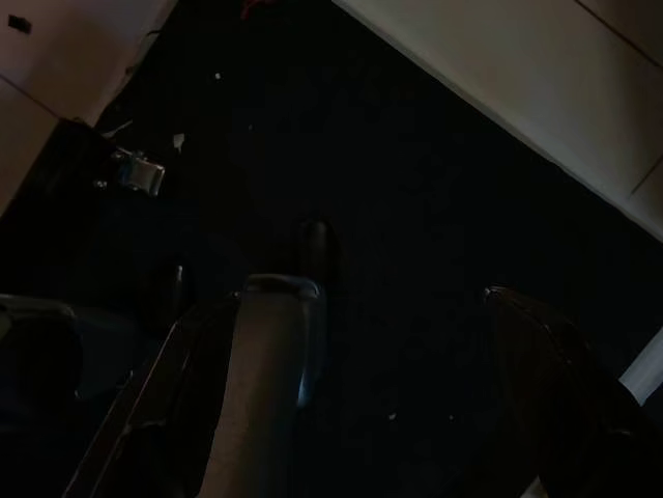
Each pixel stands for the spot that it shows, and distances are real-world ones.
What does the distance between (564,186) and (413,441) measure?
1.473 feet

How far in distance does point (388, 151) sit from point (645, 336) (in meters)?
0.483

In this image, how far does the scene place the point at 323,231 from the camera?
627 millimetres

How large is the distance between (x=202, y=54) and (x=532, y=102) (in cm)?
48.4

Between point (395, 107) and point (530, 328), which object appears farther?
point (395, 107)

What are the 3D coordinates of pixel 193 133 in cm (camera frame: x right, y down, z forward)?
(-20.6, -16.6, 62.0)

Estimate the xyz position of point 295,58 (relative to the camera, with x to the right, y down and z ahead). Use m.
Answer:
(-0.054, -0.271, 0.609)

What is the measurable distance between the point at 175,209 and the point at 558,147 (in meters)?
0.573

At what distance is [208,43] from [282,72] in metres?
0.115

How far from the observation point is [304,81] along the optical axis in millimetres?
612

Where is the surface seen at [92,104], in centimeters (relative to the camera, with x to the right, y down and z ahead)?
(-35.4, -20.9, 61.9)

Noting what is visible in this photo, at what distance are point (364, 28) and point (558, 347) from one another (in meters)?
0.619

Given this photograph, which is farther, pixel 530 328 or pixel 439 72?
pixel 439 72

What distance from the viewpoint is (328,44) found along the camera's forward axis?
23.85 inches

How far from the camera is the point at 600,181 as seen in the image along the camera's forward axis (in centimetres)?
62.0

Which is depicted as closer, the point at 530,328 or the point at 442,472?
the point at 530,328

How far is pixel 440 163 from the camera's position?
62.0cm

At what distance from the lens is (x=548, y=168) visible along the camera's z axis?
0.622 m

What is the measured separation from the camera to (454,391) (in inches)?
25.44

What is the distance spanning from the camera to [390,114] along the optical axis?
0.614 m

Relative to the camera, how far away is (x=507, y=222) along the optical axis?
628 millimetres
